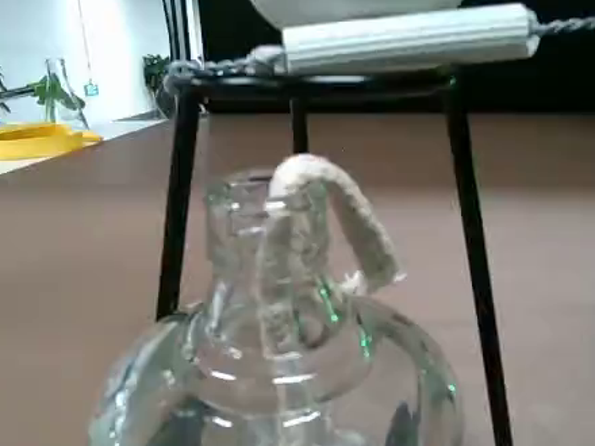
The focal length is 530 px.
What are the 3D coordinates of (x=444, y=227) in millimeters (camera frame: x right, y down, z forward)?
(119, 4, 420)

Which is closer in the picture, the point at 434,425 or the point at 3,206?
the point at 434,425

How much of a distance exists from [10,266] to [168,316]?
29.8cm

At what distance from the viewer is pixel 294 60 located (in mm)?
115

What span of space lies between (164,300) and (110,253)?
10.94 inches

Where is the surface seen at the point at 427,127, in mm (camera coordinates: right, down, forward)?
(250, -182, 1005)

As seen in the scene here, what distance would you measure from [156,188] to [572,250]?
0.419 metres

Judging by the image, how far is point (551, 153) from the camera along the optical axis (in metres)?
0.722

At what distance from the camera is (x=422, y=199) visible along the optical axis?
505mm

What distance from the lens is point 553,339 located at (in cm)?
24.6

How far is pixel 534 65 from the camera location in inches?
47.10

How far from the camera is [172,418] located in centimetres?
10.7

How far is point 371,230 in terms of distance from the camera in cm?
11.9

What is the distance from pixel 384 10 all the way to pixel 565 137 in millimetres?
850

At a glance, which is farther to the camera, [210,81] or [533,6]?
[533,6]

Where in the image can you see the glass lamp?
(279, 426)

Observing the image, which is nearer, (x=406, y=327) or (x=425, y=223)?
(x=406, y=327)

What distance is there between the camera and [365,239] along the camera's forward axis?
12.1cm
